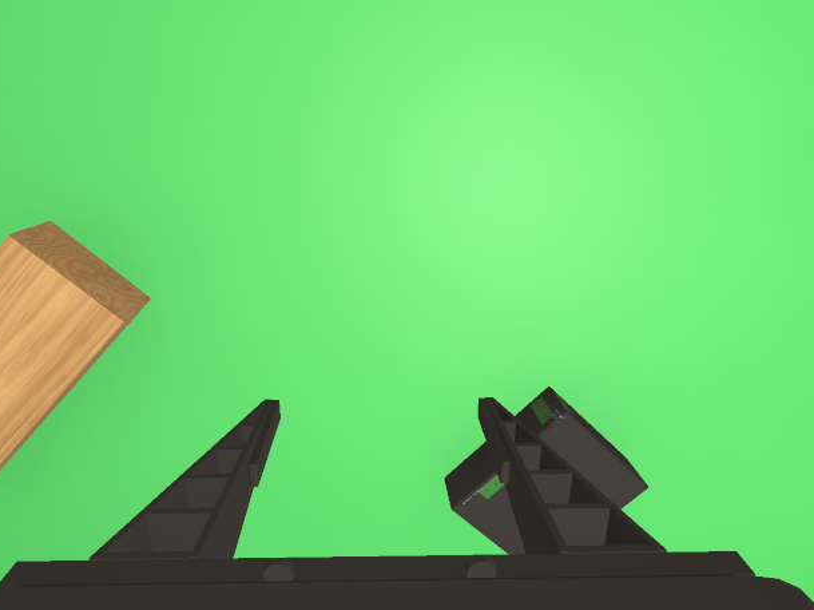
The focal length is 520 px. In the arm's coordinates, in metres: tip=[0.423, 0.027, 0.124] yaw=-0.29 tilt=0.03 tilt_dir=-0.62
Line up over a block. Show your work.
Block: pixel (30, 341)
Spot straight below the gripper: (375, 343)
Offset right in the image: about -0.115 m
Offset up in the image: about 0.015 m
Image right, in the arm's axes = (cos(yaw), sin(yaw)) = (cos(-0.29), sin(-0.29)) = (0.958, -0.286)
Image up, in the arm's axes = (-sin(yaw), cos(yaw)) = (0.286, 0.958)
Move = offset right * image right + offset up * image up = -0.115 * (0.958, -0.286) + 0.015 * (0.286, 0.958) = (-0.106, 0.047) m
Goal = tip + move = (0.423, 0.027) + (-0.106, 0.047) = (0.317, 0.074) m
Distance to move = sqrt((-0.106)^2 + 0.047^2) = 0.116 m
Already lined up (within 0.02 m)? 0.116 >= 0.02, so no
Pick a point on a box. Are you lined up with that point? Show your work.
Box: pixel (568, 440)
Spot straight below the gripper: (375, 343)
Offset right in the image: about 0.073 m
Offset up in the image: about -0.032 m
Image right, in the arm's axes = (cos(yaw), sin(yaw)) = (cos(-0.29), sin(-0.29)) = (0.958, -0.286)
Image up, in the arm's axes = (-sin(yaw), cos(yaw)) = (0.286, 0.958)
Move = offset right * image right + offset up * image up = 0.073 * (0.958, -0.286) + (-0.032) * (0.286, 0.958) = (0.061, -0.052) m
Goal = tip + move = (0.423, 0.027) + (0.061, -0.052) = (0.484, -0.025) m
Distance to move = sqrt(0.061^2 + (-0.052)^2) = 0.080 m
Lined up (within 0.02 m)? 0.080 >= 0.02, so no
